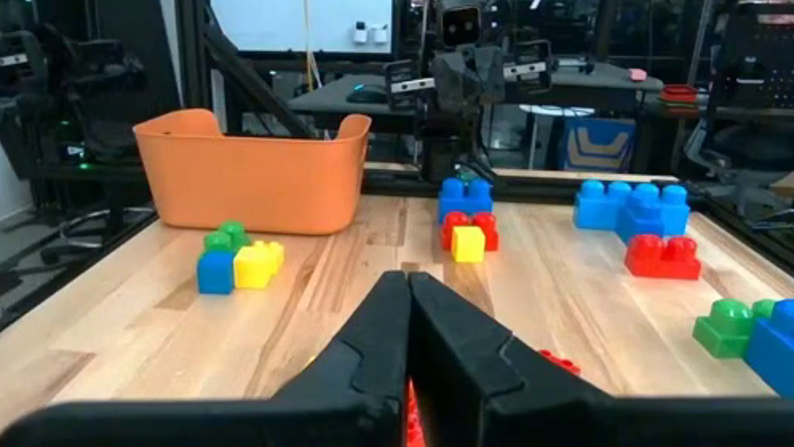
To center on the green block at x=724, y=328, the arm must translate right.
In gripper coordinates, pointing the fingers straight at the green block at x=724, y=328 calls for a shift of 10.7 in to the right and 7.0 in down.
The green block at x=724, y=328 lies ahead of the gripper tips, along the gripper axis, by 9.7 in.
